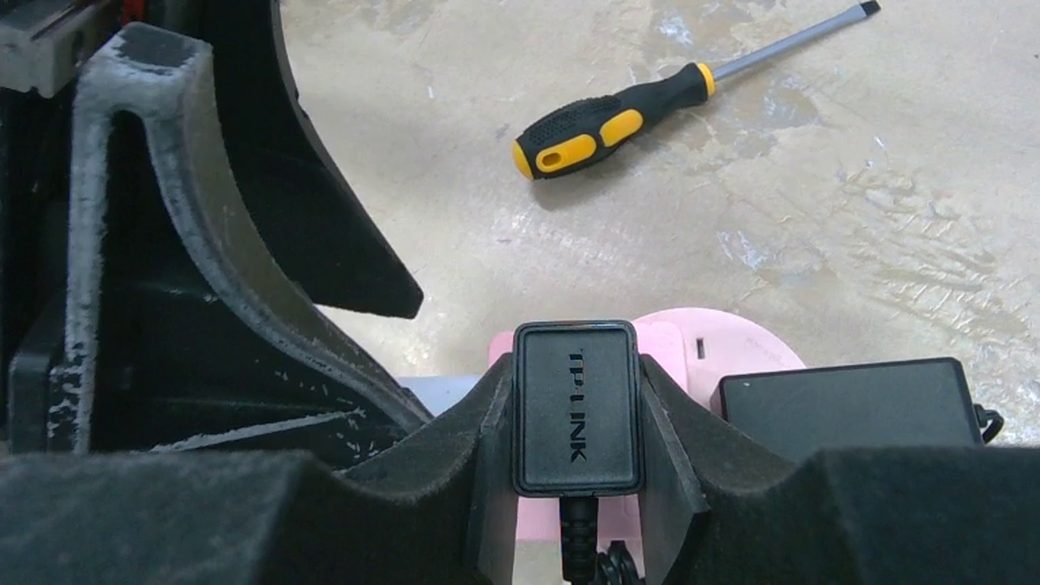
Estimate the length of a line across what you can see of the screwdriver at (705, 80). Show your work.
Physical size ≈ 20.3 cm
Edges: (514, 162), (879, 6)
Apparent size = √((879 − 514)² + (162 − 6)²) = 397 px
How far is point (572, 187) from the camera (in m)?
0.29
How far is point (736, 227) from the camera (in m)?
0.27
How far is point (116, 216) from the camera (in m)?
0.08
